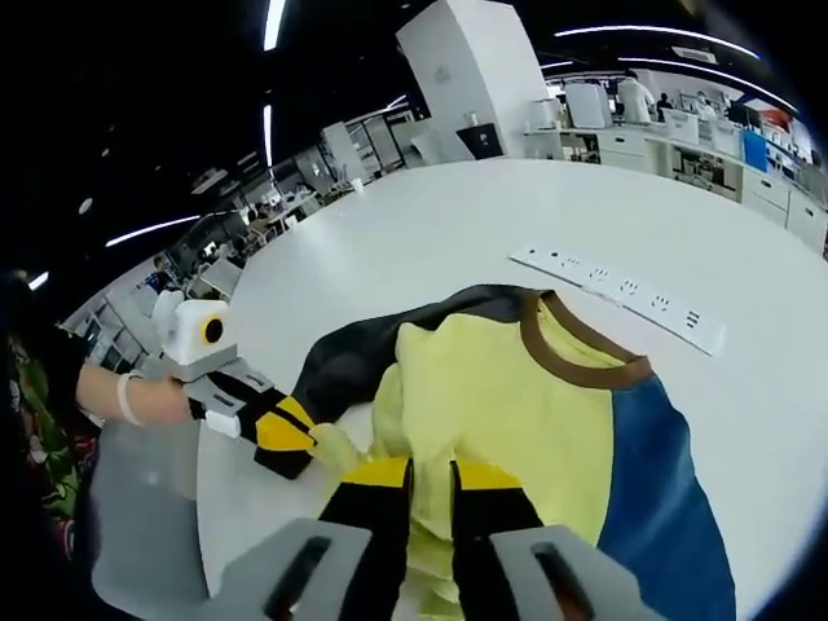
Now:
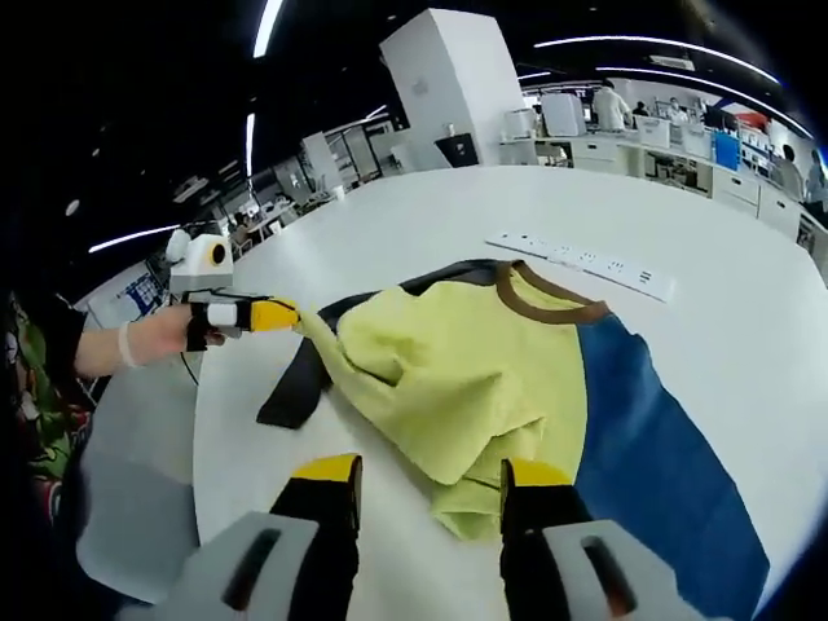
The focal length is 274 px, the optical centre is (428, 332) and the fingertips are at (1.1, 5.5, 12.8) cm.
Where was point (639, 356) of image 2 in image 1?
[678, 440]
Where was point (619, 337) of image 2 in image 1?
[659, 408]
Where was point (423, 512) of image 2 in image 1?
[413, 610]
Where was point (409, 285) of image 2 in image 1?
[424, 314]
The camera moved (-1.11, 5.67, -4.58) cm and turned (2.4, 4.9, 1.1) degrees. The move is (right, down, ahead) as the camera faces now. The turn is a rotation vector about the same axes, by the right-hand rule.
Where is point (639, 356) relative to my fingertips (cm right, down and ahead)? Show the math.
Same point in image 1: (678, 440)
Lens distortion: too large to triangulate
Depth by eye ≈ 18.0 cm
Right of the camera ≈ 17.8 cm
Down from the camera ≈ 2.0 cm
From the fingertips = (right, down, depth) - fingertips = (17.8, 2.0, 18.0) - (1.1, 5.5, 12.8) = (16.7, -3.5, 5.2) cm
Between the fingers? no
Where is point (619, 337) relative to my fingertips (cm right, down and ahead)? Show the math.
Same point in image 1: (659, 408)
Lens distortion: too large to triangulate
Depth by eye ≈ 21.0 cm
Right of the camera ≈ 17.7 cm
Down from the camera ≈ 0.4 cm
From the fingertips = (right, down, depth) - fingertips = (17.7, 0.4, 21.0) - (1.1, 5.5, 12.8) = (16.6, -5.1, 8.2) cm
Between the fingers? no
